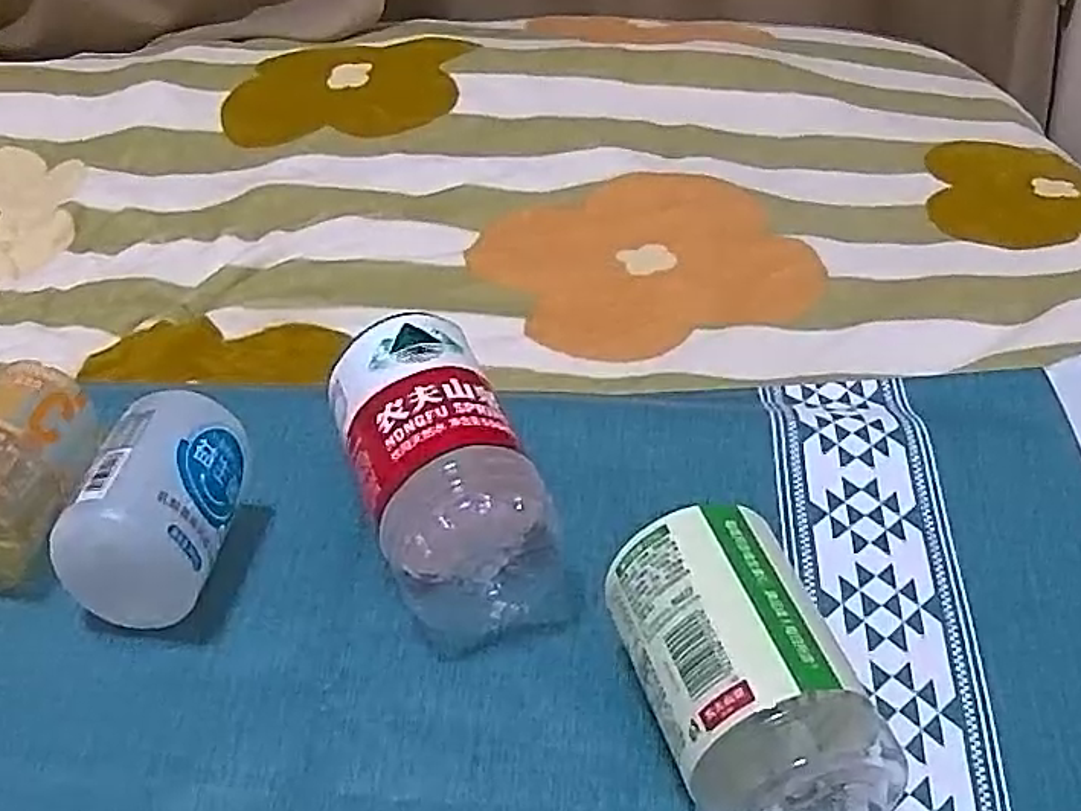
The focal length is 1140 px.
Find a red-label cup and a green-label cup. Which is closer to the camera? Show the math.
Red-label cup: at (447, 499), depth ≈ 37.4 cm
Green-label cup: at (753, 682), depth ≈ 31.6 cm
Comparison: 31.6 < 37.4
Closer: green-label cup
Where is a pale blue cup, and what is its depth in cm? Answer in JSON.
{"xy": [153, 506], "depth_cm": 36.4}
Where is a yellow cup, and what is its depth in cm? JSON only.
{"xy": [0, 491], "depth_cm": 37.7}
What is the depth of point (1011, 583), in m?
0.427
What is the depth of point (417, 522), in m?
0.375
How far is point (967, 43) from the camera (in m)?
1.405
